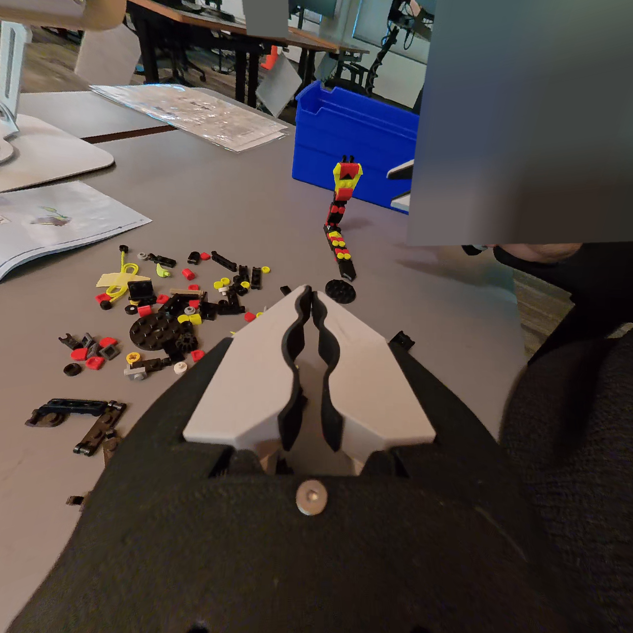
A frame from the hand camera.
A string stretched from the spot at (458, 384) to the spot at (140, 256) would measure 30.0 centimeters.
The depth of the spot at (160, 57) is 281.2 centimeters.
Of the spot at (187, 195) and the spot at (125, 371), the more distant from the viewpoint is the spot at (187, 195).
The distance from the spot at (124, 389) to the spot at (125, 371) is 1.1 centimeters.
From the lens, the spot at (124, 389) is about 16.4 centimeters away.
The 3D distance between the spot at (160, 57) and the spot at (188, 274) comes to 404.4 centimeters.
